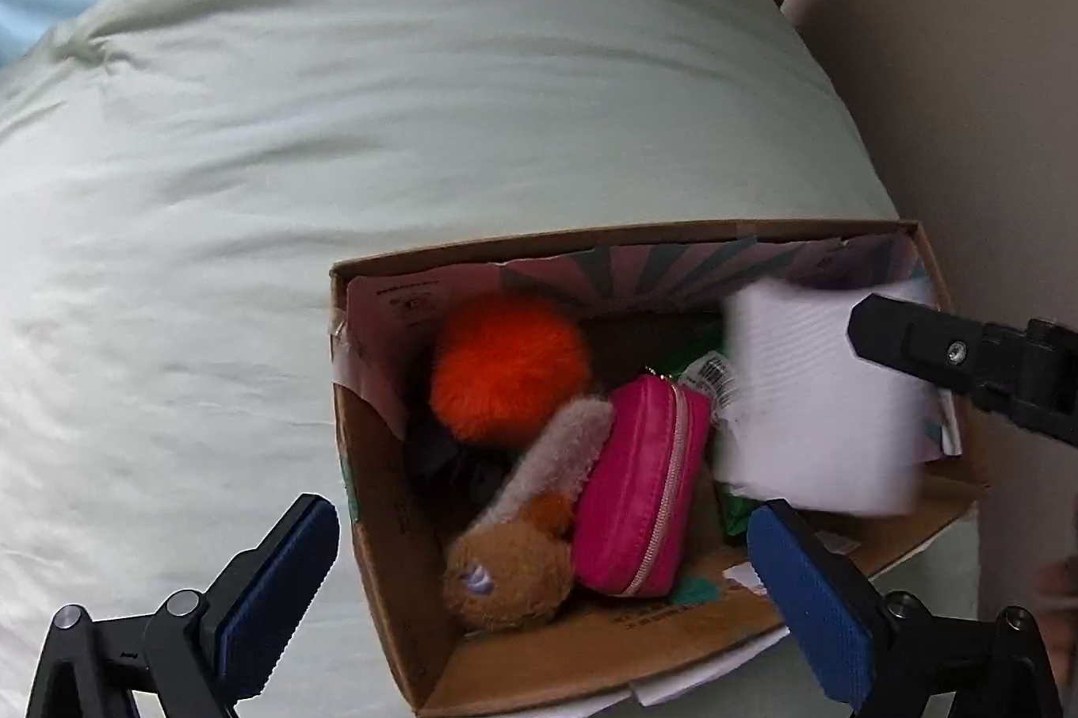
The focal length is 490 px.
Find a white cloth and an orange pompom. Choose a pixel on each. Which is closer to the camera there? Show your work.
White cloth: pixel (445, 72), depth ≈ 31.5 cm
Orange pompom: pixel (511, 358), depth ≈ 19.5 cm
Compare the depths: 19.5 < 31.5
Answer: orange pompom
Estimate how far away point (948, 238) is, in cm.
42.3
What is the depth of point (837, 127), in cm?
36.5
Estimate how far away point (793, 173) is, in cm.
33.9
